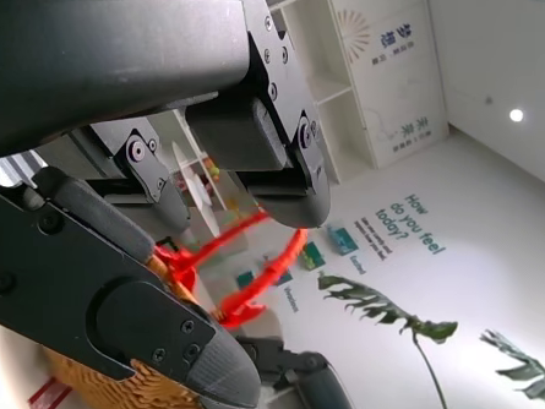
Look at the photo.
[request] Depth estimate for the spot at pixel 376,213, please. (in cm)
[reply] Roughly 378.4 centimeters.
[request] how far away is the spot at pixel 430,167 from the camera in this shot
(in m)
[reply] Maybe 3.935 meters.
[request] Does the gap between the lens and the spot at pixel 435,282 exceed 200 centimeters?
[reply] yes
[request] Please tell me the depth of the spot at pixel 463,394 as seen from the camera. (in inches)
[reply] 101.9 inches, roughly.
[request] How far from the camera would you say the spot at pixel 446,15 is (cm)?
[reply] Close to 349.0 centimeters.
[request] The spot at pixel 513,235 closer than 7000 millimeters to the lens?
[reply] yes
